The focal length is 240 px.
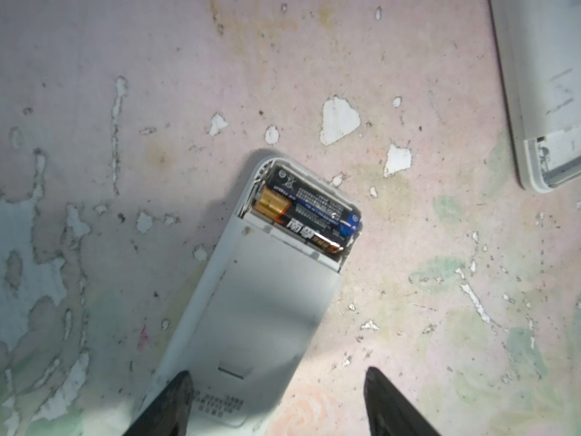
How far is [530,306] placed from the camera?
157 millimetres

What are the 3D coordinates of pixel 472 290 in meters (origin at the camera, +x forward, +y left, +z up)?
(0.144, -0.104, -0.040)

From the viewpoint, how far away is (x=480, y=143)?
0.14m

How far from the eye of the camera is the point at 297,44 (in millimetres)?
111

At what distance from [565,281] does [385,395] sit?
0.17 meters

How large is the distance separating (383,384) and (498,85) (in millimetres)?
149

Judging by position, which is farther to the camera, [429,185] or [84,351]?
[429,185]

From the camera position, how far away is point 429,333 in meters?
0.14

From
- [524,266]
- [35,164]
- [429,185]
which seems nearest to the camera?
[35,164]

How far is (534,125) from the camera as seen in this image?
13.1cm

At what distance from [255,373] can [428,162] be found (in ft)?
0.41

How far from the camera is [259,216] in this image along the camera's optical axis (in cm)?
9.6

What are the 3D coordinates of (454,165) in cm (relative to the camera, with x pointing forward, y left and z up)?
(13.5, -8.5, 2.5)

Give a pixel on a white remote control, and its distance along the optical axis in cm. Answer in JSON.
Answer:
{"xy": [261, 302], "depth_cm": 9.5}

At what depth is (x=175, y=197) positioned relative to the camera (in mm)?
101

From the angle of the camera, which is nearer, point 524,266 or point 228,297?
point 228,297

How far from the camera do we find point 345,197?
121 mm

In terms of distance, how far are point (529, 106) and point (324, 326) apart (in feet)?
0.47
